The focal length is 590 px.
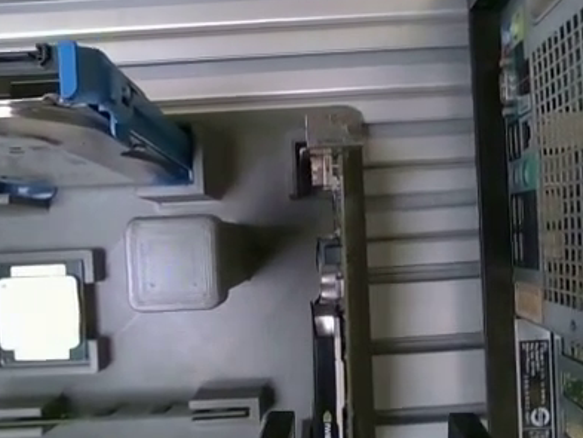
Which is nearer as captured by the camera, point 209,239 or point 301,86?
point 209,239

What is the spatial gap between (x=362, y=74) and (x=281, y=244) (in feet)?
0.335

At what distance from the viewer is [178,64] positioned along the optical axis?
1.078 ft

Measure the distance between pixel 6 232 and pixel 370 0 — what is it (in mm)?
233

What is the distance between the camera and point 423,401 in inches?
12.37

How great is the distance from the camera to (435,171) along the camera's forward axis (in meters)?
0.317

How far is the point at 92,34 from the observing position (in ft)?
1.091

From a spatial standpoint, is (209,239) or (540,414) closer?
(209,239)

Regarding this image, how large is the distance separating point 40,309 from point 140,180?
85 mm

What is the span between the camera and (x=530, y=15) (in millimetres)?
256

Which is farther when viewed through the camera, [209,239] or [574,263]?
[574,263]

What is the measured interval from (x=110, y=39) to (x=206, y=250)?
0.200 meters

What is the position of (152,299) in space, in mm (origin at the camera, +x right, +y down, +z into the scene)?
(-42, 24, 179)

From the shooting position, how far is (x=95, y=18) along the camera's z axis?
0.333 m

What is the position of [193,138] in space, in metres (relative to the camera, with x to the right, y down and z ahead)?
(-0.045, -0.037, 0.279)

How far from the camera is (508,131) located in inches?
11.37

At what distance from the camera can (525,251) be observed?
0.894 feet
